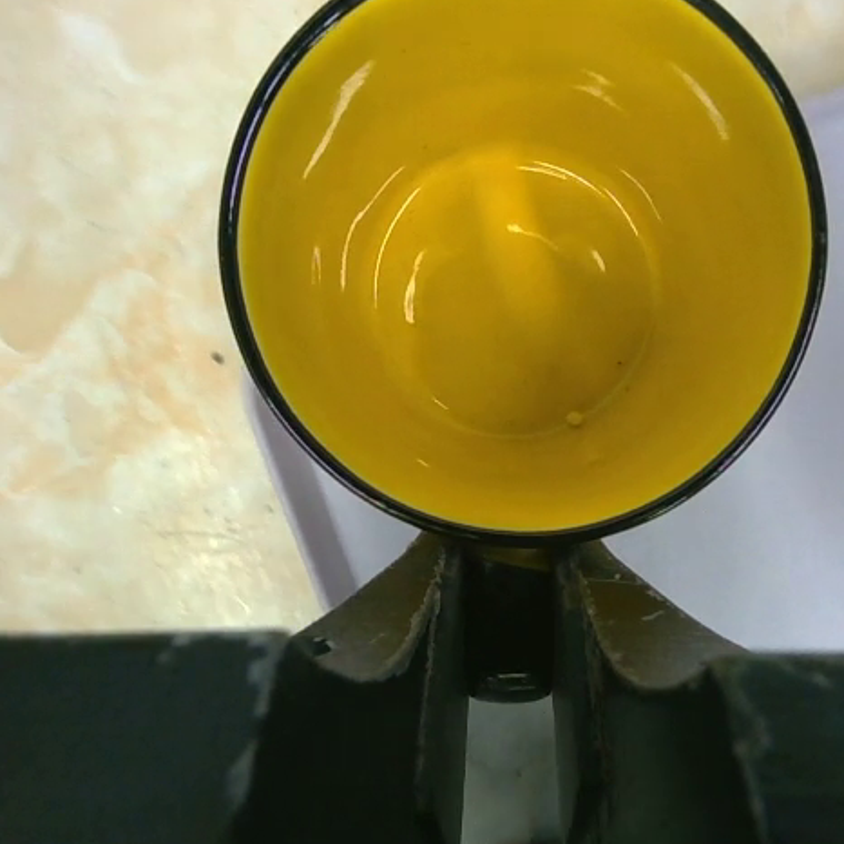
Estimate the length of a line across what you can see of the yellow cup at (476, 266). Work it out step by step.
Actual size ≈ 8.4 cm
Endpoints: (221, 266), (823, 266)
Apparent size = 823 − 221 = 602 px
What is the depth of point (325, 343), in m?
0.116
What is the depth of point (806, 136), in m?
0.100
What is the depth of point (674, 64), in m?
0.105
